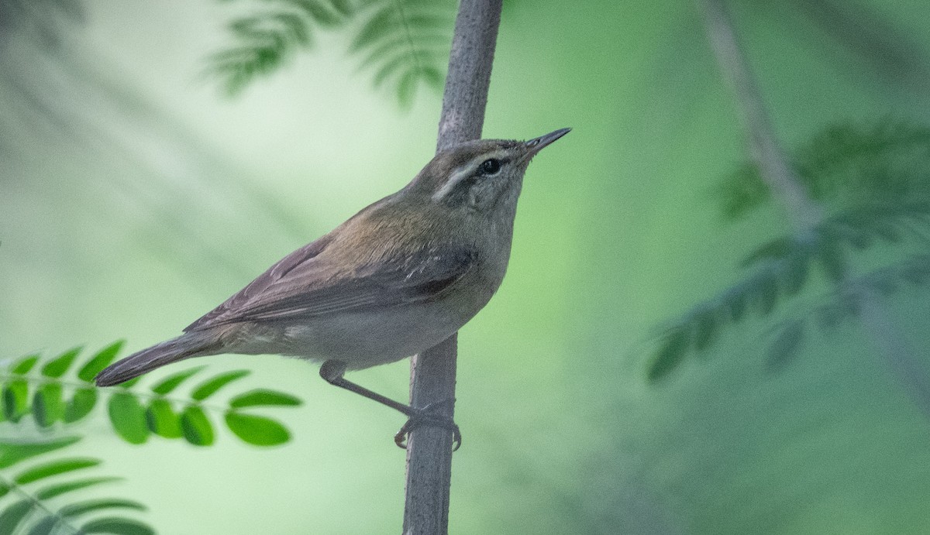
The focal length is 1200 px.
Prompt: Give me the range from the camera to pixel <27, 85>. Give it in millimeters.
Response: around 413 millimeters

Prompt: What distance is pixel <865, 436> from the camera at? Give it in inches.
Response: around 6.7 inches

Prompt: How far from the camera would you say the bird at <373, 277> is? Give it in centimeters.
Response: around 29.6 centimeters

